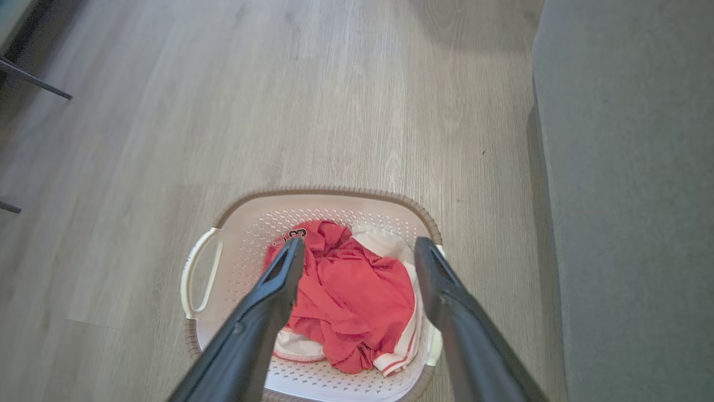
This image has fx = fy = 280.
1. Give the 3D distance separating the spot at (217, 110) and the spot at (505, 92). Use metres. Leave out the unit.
0.636
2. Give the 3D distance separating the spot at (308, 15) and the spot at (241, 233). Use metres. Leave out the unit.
0.609
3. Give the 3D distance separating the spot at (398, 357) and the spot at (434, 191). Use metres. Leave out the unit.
0.253
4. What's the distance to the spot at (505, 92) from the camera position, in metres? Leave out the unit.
0.486
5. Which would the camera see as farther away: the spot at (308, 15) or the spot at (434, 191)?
spot at (308, 15)
